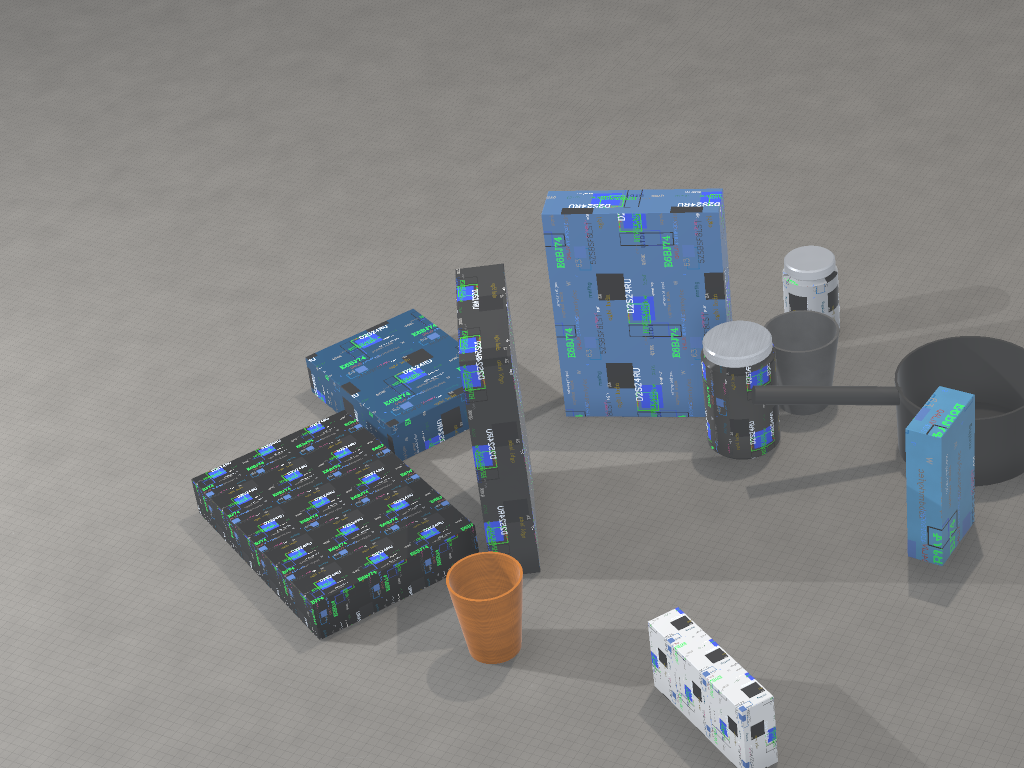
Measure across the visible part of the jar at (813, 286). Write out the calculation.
Actual size ≈ 6.8 cm
Endpoints: (783, 288), (838, 286)
Size in pixels = sqrt((838 - 783)^2 + (288 - 286)^2) = 55 px
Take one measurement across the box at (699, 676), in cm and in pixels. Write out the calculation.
Actual size ≈ 18.5 cm
Endpoints: (648, 626), (776, 752)
Size in pixels = sqrt((776 - 648)^2 + (752 - 626)^2) = 180 px
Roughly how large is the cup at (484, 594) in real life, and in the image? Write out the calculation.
Actual size ≈ 11.7 cm
Endpoints: (484, 552), (484, 662)
Size in pixels = 662 - 552 = 110 px
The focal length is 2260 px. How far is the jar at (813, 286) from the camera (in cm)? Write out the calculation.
Depth = focal length * actual size / size in pixels = 2260 * 6.8 / 55 = 279.4 cm
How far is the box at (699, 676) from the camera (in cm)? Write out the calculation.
Depth = focal length * actual size / size in pixels = 2260 * 18.5 / 180 = 232.3 cm
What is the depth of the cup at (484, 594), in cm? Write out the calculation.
Depth = focal length * actual size / size in pixels = 2260 * 11.7 / 110 = 240.4 cm
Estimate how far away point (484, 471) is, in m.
2.454
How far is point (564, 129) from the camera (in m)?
3.397
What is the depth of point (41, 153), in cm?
352.8
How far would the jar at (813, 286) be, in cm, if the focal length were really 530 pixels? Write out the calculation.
Depth = focal length * actual size / size in pixels = 530 * 6.8 / 55 = 65.5 cm
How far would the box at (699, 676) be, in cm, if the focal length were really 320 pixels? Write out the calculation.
Depth = focal length * actual size / size in pixels = 320 * 18.5 / 180 = 32.9 cm
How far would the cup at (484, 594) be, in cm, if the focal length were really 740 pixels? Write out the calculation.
Depth = focal length * actual size / size in pixels = 740 * 11.7 / 110 = 78.7 cm
